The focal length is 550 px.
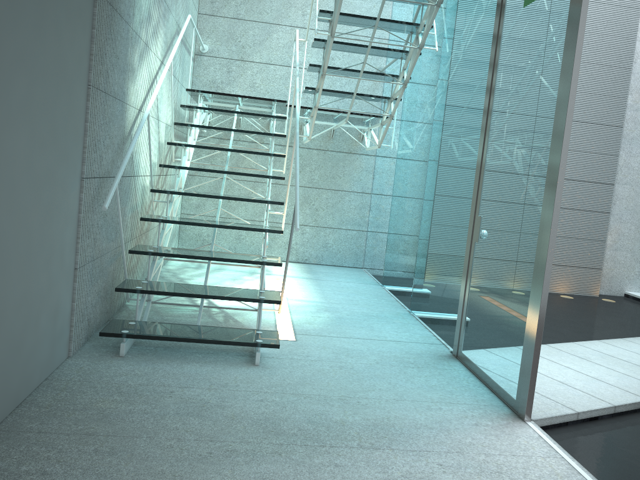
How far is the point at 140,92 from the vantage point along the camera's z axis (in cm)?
335

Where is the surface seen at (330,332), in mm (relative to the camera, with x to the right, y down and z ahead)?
(62, 674, 3352)

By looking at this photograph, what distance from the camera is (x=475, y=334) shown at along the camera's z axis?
289 cm

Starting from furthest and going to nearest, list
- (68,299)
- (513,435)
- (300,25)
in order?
(300,25) → (68,299) → (513,435)

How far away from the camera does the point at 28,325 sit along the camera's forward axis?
2.00 meters

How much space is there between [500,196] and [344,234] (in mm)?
3223

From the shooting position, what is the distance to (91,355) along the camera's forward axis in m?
2.54

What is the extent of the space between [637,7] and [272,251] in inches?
183

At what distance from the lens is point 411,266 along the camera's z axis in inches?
164

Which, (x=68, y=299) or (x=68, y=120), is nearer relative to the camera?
(x=68, y=120)

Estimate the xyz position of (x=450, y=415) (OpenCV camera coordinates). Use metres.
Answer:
(0.54, 0.81, 2.29)

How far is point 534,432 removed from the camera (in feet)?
7.27

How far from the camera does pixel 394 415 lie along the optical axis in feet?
7.32

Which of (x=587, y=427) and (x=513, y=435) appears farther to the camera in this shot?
(x=587, y=427)

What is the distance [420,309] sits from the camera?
386 cm

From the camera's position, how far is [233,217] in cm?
576

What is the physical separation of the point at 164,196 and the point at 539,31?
3.17m

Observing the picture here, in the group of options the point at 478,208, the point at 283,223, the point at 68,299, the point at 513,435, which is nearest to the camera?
the point at 513,435

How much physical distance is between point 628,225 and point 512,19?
441 centimetres

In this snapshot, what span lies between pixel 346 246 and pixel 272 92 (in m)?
1.78

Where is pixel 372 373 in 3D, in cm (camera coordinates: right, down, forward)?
(25, 74, 270)

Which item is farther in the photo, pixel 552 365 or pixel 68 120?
pixel 552 365

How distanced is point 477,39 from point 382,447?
94.7 inches
